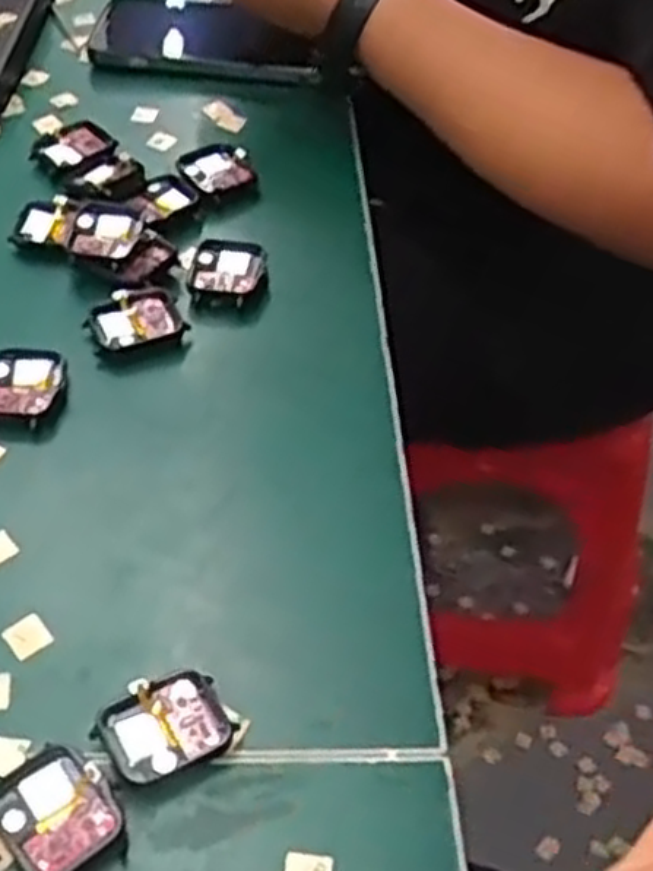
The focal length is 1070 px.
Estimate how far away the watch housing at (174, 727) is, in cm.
38.7
